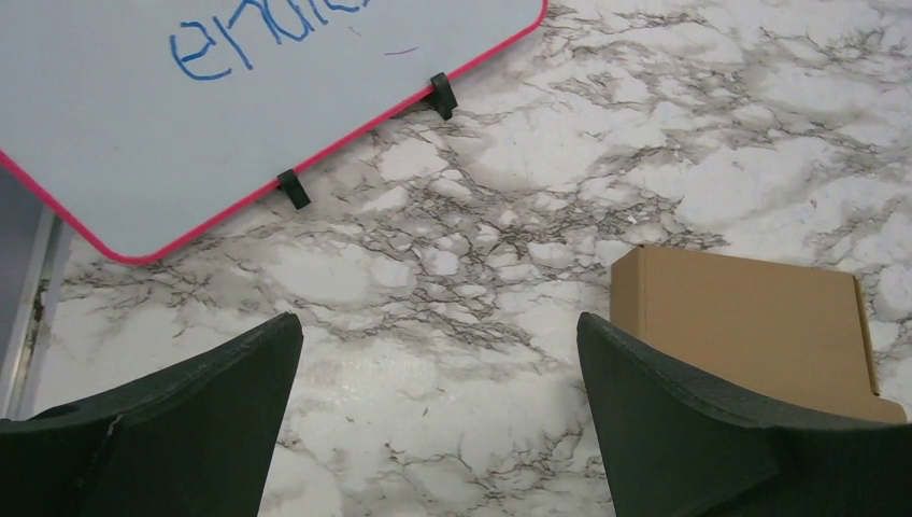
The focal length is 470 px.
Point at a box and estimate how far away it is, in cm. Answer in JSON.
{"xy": [761, 320], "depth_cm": 33.9}
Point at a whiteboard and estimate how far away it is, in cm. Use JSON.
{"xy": [175, 97], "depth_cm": 30.7}
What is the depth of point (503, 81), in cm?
44.3
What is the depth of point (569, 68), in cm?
45.5
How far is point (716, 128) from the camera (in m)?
0.452
